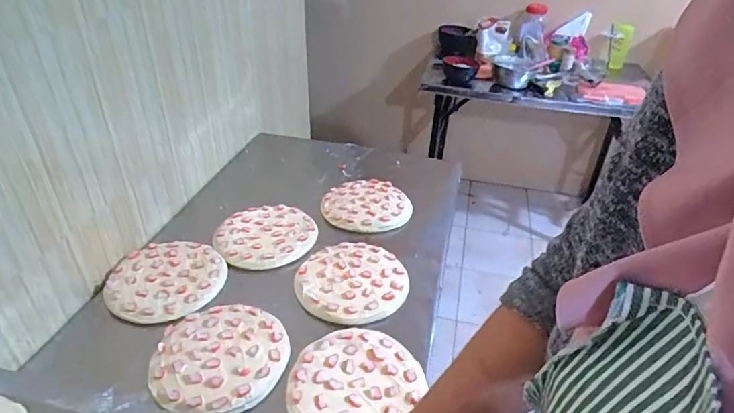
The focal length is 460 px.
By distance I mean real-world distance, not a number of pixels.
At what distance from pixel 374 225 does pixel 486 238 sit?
131.5 centimetres

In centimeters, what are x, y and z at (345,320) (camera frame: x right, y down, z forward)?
(-3.5, 19.0, 76.7)

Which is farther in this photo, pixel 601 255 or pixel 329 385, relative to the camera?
pixel 329 385

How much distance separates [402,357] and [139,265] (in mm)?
505

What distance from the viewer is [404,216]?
3.370 ft

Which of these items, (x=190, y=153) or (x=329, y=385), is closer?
(x=329, y=385)

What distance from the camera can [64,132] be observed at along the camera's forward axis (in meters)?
0.707

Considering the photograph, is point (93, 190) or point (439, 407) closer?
point (439, 407)

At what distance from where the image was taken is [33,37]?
0.612 meters

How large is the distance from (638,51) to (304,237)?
6.169 feet

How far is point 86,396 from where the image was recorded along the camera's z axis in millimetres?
583

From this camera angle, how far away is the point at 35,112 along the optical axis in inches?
25.64

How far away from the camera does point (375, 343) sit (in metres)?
0.721

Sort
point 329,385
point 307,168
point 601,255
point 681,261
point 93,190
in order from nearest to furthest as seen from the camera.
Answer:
point 681,261 < point 601,255 < point 329,385 < point 93,190 < point 307,168

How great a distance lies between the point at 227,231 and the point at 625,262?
85.3cm

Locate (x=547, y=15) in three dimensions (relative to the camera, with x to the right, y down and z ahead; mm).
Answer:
(860, -907, 2194)

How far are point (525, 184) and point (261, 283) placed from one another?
198.7cm

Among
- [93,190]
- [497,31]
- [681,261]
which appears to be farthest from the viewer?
[497,31]

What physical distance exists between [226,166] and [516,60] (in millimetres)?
1302

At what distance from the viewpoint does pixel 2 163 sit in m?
0.615

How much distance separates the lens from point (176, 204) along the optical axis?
100.9 centimetres

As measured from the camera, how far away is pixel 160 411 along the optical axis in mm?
596

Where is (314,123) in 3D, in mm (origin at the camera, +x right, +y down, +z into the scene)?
(-273, -433, 2394)
